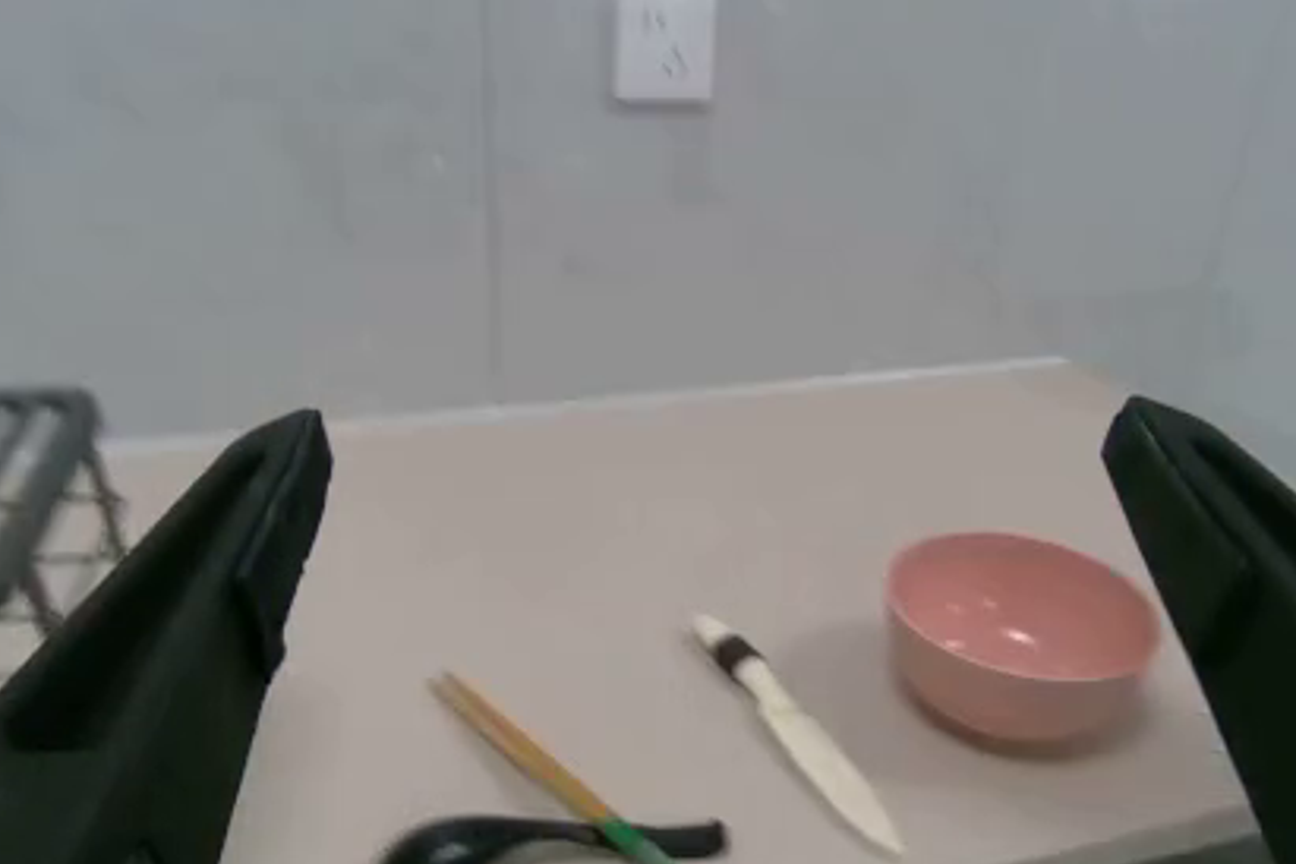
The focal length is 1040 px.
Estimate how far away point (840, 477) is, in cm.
86.7
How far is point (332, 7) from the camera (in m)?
0.764
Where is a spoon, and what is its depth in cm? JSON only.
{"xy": [449, 849], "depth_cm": 46.7}
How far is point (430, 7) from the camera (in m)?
0.784
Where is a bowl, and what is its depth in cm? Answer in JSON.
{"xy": [1023, 629], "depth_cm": 63.1}
